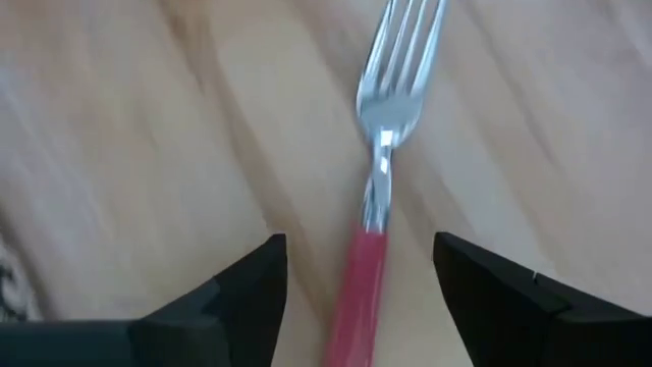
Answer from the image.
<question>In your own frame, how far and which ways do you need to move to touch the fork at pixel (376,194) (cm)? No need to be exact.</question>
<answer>Right: 1 centimeter, then up: 1 centimeter, then forward: 2 centimeters.</answer>
